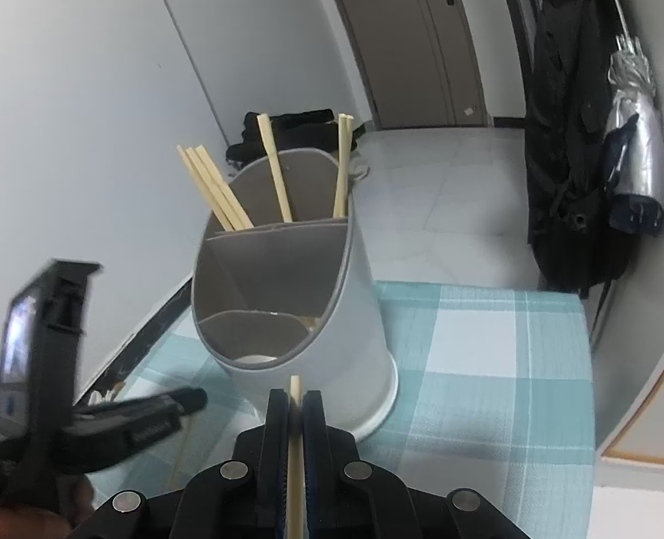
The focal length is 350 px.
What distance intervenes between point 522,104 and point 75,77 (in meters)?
2.424

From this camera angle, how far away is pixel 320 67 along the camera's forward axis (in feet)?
6.525

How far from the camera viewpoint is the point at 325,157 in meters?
0.200

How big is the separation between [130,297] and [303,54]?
5.522 feet

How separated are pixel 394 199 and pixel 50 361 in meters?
1.482

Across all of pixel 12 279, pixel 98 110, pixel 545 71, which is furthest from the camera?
pixel 98 110

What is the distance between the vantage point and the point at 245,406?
0.923 ft

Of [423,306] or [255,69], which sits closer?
[423,306]

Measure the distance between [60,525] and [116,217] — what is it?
3.606 feet

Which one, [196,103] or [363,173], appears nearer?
[196,103]

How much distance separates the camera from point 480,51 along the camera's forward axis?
182.4 cm

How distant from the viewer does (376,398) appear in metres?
0.226

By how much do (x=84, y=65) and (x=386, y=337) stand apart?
47.48 inches

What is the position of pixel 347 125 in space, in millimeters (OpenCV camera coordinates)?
(9, -69, 156)

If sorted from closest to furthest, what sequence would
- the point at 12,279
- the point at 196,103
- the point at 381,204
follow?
the point at 12,279 < the point at 196,103 < the point at 381,204

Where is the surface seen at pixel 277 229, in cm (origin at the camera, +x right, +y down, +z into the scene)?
(-3.2, -2.4, 20.3)

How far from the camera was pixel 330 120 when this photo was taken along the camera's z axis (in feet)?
5.270

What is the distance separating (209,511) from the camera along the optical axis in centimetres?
5.5

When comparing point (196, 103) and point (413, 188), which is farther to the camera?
point (413, 188)

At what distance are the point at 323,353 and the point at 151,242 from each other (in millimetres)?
1123

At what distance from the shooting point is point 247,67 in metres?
1.438

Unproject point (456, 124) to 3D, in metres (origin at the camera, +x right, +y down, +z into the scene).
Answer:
(0.905, -1.058, 2.260)

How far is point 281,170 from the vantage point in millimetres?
223
